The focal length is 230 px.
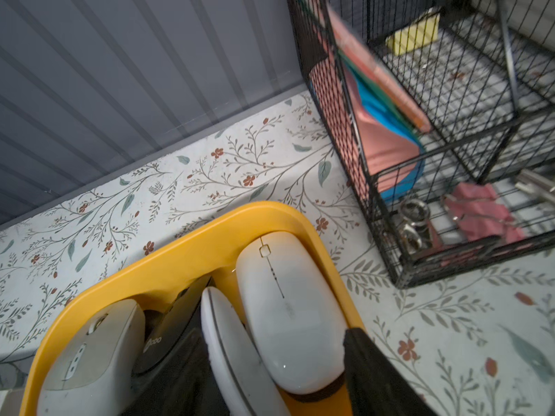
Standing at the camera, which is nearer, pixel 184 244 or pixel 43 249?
pixel 184 244

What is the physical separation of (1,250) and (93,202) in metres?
0.187

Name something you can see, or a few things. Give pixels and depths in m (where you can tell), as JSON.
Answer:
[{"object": "slim white mouse", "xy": [228, 346], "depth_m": 0.124}, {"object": "greyish mouse", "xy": [95, 352], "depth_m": 0.167}, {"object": "black wire organiser", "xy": [404, 277]}, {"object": "storage box", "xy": [170, 259], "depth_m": 0.195}, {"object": "black mouse", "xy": [164, 335], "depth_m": 0.166}]

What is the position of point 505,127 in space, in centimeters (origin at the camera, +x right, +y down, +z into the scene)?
(13.6, -4.5, 14.2)

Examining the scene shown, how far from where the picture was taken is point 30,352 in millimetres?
269

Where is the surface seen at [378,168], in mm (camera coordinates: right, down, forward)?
(71, -26, 165)

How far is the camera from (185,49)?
0.301 meters

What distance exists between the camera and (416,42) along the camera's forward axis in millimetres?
292

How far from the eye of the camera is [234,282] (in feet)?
0.725

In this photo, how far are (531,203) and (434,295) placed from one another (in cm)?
10.2

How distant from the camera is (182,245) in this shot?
18.9 centimetres

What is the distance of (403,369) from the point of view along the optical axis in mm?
165

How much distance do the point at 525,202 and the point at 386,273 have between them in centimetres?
11.8

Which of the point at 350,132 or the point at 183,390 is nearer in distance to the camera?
the point at 183,390

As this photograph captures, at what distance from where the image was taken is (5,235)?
0.396 m

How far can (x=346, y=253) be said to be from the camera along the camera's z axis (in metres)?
0.211

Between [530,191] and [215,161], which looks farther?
[215,161]
